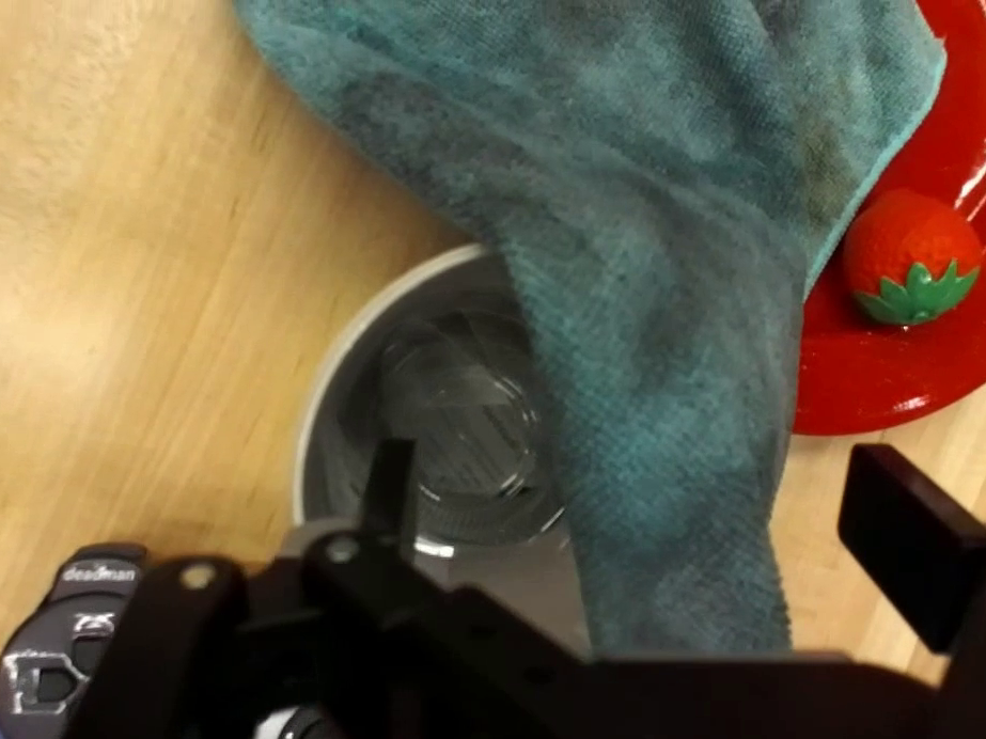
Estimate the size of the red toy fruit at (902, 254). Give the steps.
Physical size ~ 4.6 cm
Opposite edges: (862, 214), (955, 306)
Size in the image = sqrt((955 - 862)**2 + (306 - 214)**2) = 131 px
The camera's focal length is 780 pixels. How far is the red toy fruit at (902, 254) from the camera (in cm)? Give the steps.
Distance from the camera = focal length * physical size / size in the image = 780 * 4.6 / 131 = 27.4 cm
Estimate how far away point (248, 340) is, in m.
0.259
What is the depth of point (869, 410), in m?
0.293
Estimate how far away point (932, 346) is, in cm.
29.8
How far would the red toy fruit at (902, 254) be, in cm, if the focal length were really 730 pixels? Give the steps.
Distance from the camera = focal length * physical size / size in the image = 730 * 4.6 / 131 = 25.6 cm
